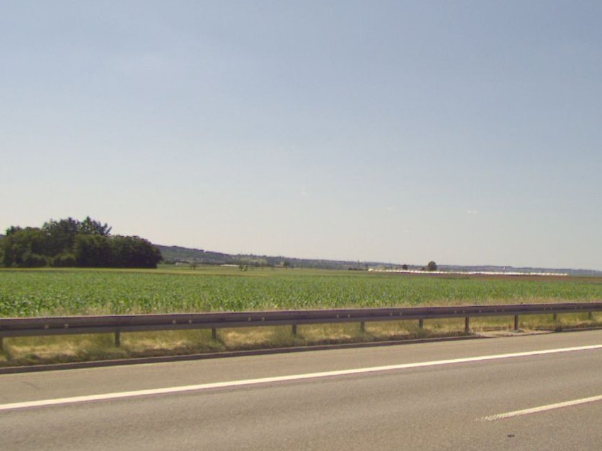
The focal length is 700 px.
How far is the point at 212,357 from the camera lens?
44.0 ft

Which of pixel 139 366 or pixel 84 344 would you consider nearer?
pixel 139 366

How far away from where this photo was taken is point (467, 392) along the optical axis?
8.96 m

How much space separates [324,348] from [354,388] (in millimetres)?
5427

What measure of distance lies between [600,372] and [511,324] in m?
9.85

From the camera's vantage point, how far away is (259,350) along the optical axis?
1406 centimetres

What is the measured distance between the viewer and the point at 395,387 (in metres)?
9.52

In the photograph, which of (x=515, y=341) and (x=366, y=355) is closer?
(x=366, y=355)

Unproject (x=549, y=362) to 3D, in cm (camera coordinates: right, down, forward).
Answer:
(445, 236, 1210)

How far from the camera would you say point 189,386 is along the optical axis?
9.69m

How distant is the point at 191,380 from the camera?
33.5 feet

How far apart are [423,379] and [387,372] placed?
0.97 m

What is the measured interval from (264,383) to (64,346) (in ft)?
16.0

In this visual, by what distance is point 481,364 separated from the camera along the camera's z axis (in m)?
12.0

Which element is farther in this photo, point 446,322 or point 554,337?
point 446,322

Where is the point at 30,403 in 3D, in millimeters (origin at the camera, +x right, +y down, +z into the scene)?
(-3156, 2026, 8418)

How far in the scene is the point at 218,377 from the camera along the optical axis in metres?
10.5

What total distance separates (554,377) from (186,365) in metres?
6.15

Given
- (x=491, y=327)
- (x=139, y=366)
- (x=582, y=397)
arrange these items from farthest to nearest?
1. (x=491, y=327)
2. (x=139, y=366)
3. (x=582, y=397)

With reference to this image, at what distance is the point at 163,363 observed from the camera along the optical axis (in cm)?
1239

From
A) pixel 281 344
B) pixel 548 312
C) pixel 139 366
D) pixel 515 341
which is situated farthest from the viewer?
pixel 548 312

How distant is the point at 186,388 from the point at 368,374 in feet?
9.55

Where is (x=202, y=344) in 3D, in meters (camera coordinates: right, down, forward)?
(-1.87, 2.23, 13.69)
